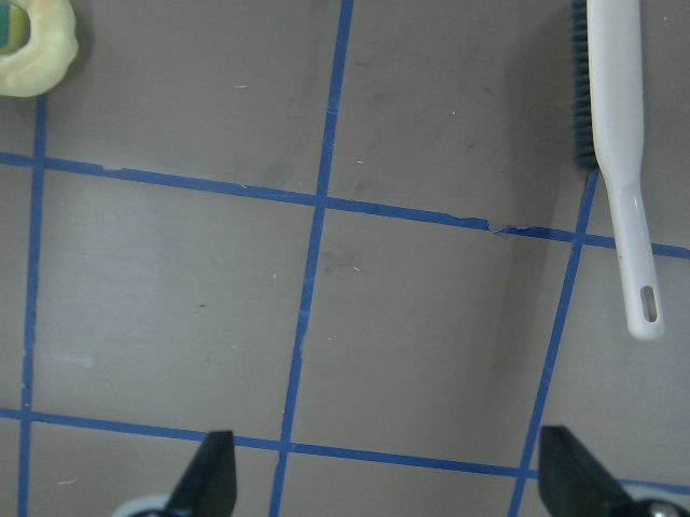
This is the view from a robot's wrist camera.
What translation, sideways and vertical only, points the jaws at the handle seen at 633,247 in cm? No need to be exact. right by 21 / up by 4
Along the tool's pointing axis, how far past the tip is the handle seen at 633,247 in cm? No need to be exact. Number only. 23
